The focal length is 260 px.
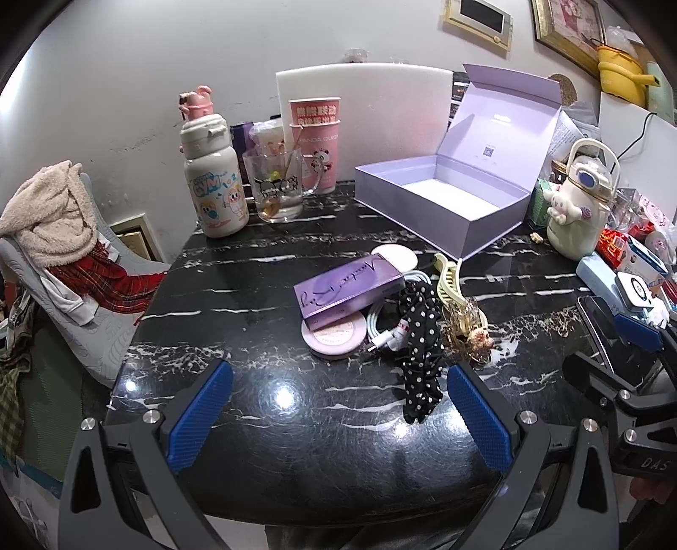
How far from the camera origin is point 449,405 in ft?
0.552

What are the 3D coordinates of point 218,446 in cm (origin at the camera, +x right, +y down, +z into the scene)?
(-8.7, 11.8, 15.0)

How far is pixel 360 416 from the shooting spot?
0.556 ft

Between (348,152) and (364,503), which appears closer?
(364,503)

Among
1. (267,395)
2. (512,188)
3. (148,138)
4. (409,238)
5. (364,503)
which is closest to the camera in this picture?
(364,503)

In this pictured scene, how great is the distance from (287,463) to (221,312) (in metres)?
0.165

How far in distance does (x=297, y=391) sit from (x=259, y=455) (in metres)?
0.058

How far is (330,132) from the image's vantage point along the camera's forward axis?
0.376 m

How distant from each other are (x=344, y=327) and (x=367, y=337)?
0.074ft

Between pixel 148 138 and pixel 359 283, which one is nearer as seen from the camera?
pixel 359 283

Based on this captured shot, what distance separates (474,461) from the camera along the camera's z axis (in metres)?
0.132

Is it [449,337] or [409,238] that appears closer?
[449,337]

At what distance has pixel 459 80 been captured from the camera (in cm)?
41.4

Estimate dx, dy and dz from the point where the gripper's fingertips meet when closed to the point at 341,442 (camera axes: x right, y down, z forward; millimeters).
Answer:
(3, 72, 24)

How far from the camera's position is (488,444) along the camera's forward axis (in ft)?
0.217

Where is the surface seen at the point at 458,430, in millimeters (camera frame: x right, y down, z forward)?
(88, 104, 153)

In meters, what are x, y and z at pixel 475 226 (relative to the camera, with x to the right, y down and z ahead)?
(0.162, -0.070, 0.268)

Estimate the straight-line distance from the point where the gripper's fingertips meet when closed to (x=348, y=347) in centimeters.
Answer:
7.4

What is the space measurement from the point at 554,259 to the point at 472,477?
34.2cm

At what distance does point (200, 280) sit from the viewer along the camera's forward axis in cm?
28.9

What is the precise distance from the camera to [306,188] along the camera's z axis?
45.1 centimetres

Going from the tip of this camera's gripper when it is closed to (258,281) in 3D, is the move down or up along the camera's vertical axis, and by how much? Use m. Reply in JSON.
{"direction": "up", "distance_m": 0.040}

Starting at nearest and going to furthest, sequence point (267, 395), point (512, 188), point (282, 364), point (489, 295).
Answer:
point (267, 395), point (282, 364), point (489, 295), point (512, 188)

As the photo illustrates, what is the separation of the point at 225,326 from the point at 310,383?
0.105 meters

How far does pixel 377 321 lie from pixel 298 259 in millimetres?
129

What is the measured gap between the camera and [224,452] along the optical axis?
0.147 metres

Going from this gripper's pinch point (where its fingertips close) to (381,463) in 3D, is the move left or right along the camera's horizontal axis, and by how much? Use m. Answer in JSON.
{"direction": "right", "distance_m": 0.030}
